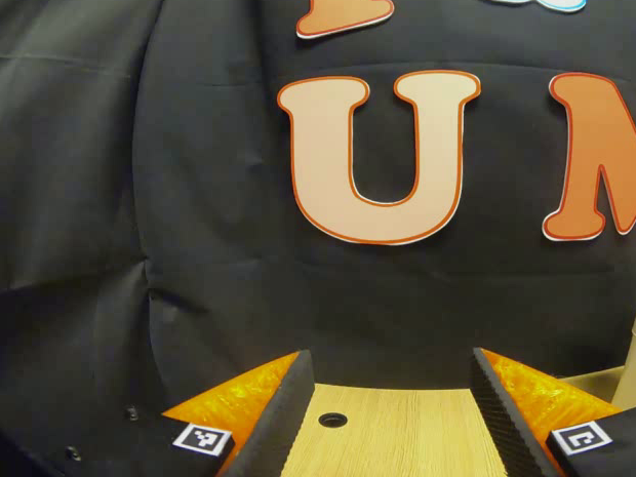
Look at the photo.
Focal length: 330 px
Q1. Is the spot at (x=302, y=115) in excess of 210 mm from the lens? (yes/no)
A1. Yes

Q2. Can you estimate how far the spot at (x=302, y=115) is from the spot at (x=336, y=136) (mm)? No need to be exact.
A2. approx 78 mm

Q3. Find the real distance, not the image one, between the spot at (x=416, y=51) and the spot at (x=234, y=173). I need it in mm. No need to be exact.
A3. Close to 399 mm.

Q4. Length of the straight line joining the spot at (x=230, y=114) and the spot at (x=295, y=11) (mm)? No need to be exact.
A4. Just about 263 mm.

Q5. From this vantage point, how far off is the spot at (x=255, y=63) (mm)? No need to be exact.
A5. 555 mm.

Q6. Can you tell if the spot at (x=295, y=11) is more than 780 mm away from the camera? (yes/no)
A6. No

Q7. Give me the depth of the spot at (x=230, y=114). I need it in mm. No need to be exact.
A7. The spot at (x=230, y=114) sits about 564 mm away.

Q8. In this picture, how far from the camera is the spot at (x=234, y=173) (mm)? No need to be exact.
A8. Estimated at 580 mm.

